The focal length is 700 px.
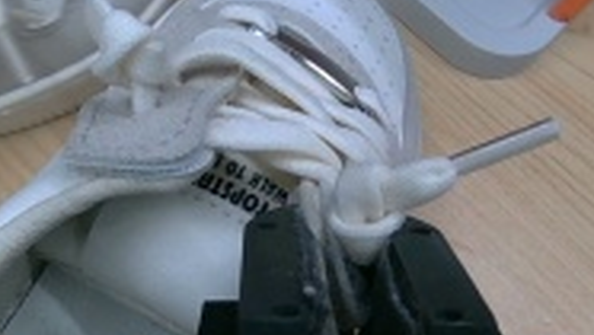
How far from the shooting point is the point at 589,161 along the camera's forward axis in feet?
0.718

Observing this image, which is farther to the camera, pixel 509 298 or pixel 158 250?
pixel 509 298

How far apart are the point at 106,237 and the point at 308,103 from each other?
0.042 metres

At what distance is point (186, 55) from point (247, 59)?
0.039 ft

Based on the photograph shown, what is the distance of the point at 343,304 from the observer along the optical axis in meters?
0.099

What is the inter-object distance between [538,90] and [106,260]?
161 millimetres

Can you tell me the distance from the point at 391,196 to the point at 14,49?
3.90 inches

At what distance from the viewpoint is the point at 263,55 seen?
0.128 meters

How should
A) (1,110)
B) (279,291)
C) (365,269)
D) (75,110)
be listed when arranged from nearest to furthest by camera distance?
(279,291)
(365,269)
(1,110)
(75,110)

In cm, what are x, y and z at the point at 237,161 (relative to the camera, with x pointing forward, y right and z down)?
(12.0, -1.0, -0.1)

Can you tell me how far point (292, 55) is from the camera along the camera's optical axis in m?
0.133

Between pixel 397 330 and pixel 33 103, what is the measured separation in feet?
0.418

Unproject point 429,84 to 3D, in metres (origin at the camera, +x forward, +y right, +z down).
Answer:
(0.219, 0.041, -0.025)

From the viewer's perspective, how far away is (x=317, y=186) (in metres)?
0.118

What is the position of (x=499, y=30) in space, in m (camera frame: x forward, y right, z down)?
(0.220, 0.062, -0.042)

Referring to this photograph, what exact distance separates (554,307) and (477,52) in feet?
0.260

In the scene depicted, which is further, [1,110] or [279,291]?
[1,110]

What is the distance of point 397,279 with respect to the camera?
0.091 metres

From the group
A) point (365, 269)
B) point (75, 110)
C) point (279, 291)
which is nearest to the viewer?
point (279, 291)

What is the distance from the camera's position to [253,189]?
12.1cm

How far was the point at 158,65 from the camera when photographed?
128 millimetres

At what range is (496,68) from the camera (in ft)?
0.722

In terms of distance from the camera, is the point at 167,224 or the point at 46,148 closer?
the point at 167,224
